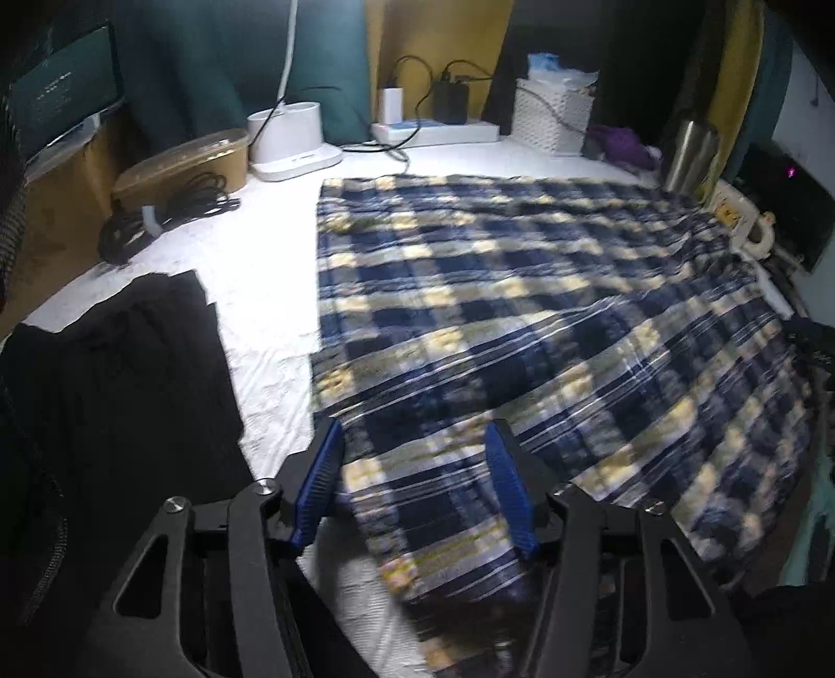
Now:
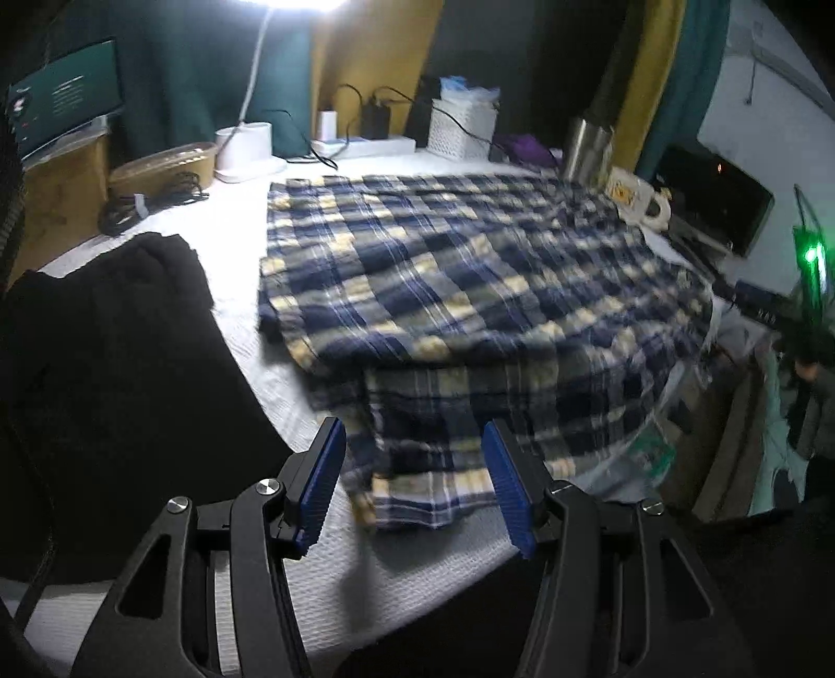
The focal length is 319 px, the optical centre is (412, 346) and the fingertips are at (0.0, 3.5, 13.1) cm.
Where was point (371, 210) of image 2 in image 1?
[468, 240]
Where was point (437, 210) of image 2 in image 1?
[551, 240]
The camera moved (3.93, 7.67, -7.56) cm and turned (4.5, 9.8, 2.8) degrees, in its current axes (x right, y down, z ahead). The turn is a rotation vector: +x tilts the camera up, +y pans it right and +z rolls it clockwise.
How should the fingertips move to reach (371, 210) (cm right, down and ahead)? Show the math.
Match in image 1: (468, 240)
Lens distortion: too large to triangulate
Depth by eye ≈ 28.7 cm
Right of the camera ≈ -3.9 cm
Down from the camera ≈ -13.1 cm
From the fingertips = (right, down, depth) − fingertips = (-3.9, -13.1, 28.7) − (0.0, 3.5, 13.1) = (-3.9, -16.6, 15.6) cm
Would the fingertips close on that exact spot? no
